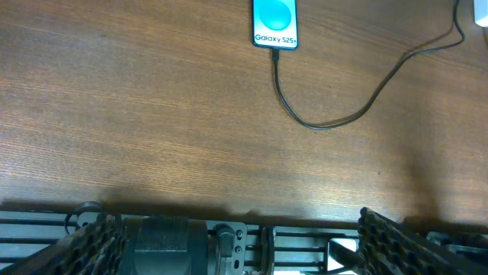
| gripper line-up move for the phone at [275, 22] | Right 5.0 centimetres, up 6.4 centimetres. |
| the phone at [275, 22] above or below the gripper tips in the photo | Above. |
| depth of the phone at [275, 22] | 39.5 centimetres. |
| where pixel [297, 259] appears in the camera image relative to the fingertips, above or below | Below. |
